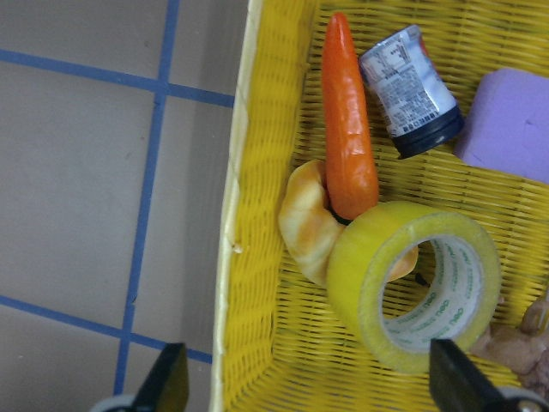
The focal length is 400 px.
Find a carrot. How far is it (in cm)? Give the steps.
Pixel: (352, 173)
Opposite edges: (332, 17), (356, 216)
Apparent span = √((356 − 332)² + (216 − 17)²) = 200 px
Physical span ≈ 13.6 cm
Depth = focal length × physical span / apparent span = 400 × 13.6 / 200 = 27.2 cm
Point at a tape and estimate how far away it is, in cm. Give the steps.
Pixel: (456, 308)
Opposite edges: (358, 217), (474, 341)
Apparent span = √((474 − 358)² + (341 − 217)²) = 170 px
Physical span ≈ 11.7 cm
Depth = focal length × physical span / apparent span = 400 × 11.7 / 170 = 27.5 cm
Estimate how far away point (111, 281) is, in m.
0.382
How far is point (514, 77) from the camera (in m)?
0.239
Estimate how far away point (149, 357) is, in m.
0.392
